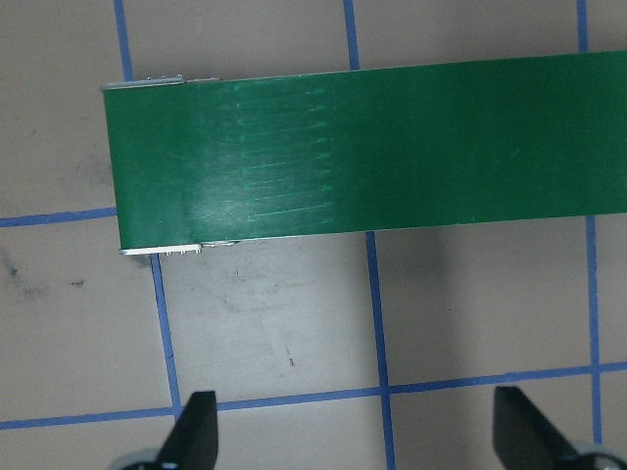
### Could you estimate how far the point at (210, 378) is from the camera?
52.1 cm

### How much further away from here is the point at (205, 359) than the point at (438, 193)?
9.3 cm

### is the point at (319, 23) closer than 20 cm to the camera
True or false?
false

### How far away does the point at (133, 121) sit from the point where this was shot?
42.5 cm

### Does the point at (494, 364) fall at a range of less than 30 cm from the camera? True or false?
false

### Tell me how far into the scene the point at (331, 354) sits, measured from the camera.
51.7 cm

